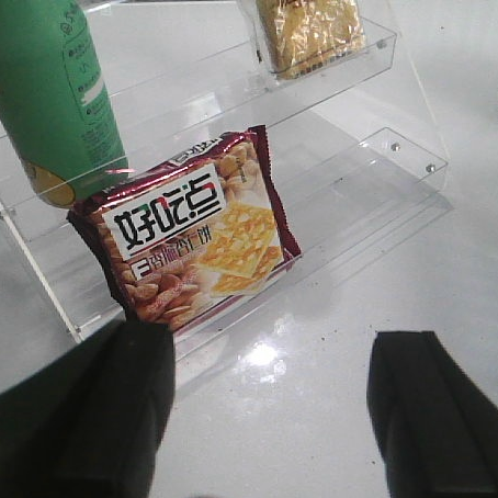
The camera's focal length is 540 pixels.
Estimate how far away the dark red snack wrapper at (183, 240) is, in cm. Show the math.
Physical size ≈ 13.4 cm
Edges: (107, 278), (277, 195)
Size in pixels = √((277 - 107)² + (278 - 195)²) = 189 px
Distance = focal length × physical size / size in pixels = 540 × 13.4 / 189 = 38.3 cm
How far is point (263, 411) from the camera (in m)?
0.366
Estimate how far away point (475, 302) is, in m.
0.423
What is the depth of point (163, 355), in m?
0.104
